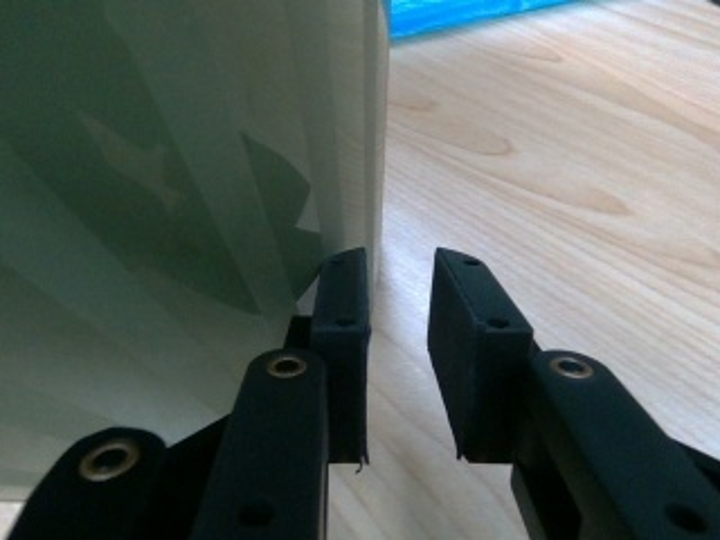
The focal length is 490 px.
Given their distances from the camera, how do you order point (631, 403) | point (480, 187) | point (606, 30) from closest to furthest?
1. point (631, 403)
2. point (480, 187)
3. point (606, 30)

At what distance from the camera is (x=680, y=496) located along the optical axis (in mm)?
49

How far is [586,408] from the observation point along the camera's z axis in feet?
0.203

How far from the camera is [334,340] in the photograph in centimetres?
7.5

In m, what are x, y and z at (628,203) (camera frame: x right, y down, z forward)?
(0.100, -0.025, 0.182)

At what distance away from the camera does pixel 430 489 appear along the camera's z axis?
0.447ft

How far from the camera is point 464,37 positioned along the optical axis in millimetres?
247

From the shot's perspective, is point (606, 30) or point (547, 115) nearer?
point (547, 115)

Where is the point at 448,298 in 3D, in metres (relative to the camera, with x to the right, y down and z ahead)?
(0.017, 0.005, 0.092)

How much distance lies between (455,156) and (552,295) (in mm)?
72

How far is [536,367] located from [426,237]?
0.377 feet

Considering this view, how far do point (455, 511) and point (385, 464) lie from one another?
0.022 meters

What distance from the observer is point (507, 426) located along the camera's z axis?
0.260ft

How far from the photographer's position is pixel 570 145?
20.0cm

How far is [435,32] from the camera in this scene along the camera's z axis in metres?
0.251

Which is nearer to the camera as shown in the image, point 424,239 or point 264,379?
point 264,379

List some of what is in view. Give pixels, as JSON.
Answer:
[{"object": "bin wall", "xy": [100, 226]}]

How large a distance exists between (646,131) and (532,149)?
0.047 metres
